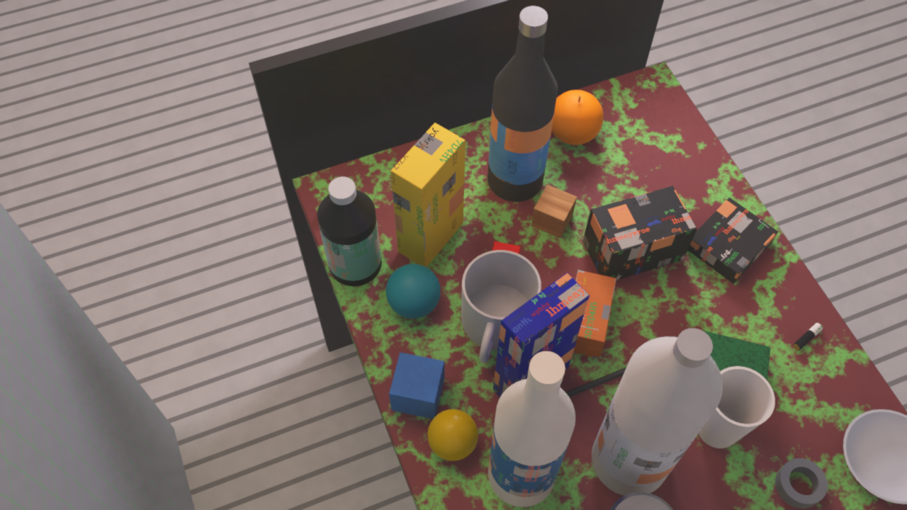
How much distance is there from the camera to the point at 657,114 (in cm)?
128.3

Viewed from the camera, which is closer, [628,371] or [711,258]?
[628,371]

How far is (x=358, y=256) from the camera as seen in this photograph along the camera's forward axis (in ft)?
3.537

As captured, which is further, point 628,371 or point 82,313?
point 82,313

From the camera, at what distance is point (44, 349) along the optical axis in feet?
3.394

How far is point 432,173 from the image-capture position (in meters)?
1.008

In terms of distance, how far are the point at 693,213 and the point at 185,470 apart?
1.069 m

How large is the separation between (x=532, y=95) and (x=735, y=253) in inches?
13.30

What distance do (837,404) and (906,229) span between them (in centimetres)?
109.2

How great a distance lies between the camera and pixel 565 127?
1207 millimetres

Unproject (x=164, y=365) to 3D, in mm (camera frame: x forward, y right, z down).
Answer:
(1807, -580, 221)

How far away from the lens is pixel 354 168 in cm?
123.1

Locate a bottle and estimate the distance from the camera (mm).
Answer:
(657, 411), 804 mm

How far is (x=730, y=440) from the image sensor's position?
99.8cm

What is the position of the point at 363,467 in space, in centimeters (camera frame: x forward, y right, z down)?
(170.3, -16.9, 40.3)

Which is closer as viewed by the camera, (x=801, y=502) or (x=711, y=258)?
(x=801, y=502)

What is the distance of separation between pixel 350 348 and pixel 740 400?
969mm

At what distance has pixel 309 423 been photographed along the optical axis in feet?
5.733
